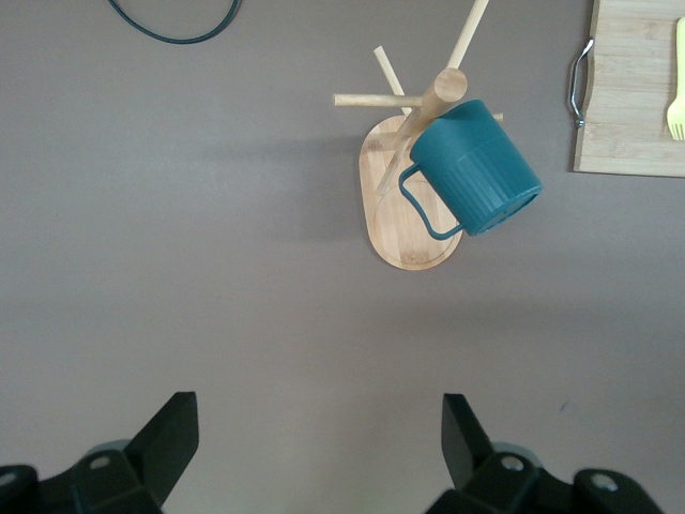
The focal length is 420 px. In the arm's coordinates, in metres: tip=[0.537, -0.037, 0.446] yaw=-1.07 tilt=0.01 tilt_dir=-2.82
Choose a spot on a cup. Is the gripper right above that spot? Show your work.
Cup: pixel (472, 165)
Where the gripper would land: (340, 272)
Offset right in the image ≈ 0.113 m
Offset up in the image ≈ 0.119 m
Image right, in the arm's axes = (cos(yaw), sin(yaw)) = (cos(-1.07), sin(-1.07)) = (0.480, -0.877)
Image up, in the arm's axes = (-sin(yaw), cos(yaw)) = (0.877, 0.480)
Move = offset right * image right + offset up * image up = 0.113 * (0.480, -0.877) + 0.119 * (0.877, 0.480) = (0.159, -0.042) m
Goal = tip + move = (0.537, -0.037) + (0.159, -0.042) = (0.696, -0.079) m
Length of the move = sqrt(0.159^2 + (-0.042)^2) = 0.164 m
Lined up (within 0.02 m)? 0.164 >= 0.02, so no
